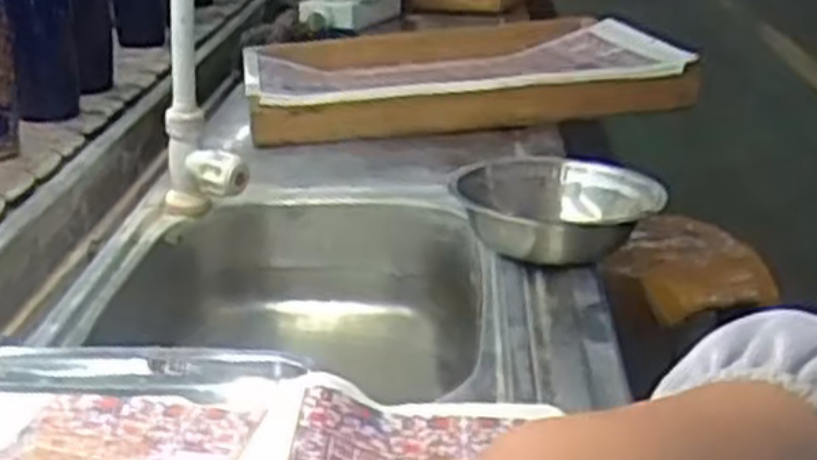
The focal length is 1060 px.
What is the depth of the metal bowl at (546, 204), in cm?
82.9
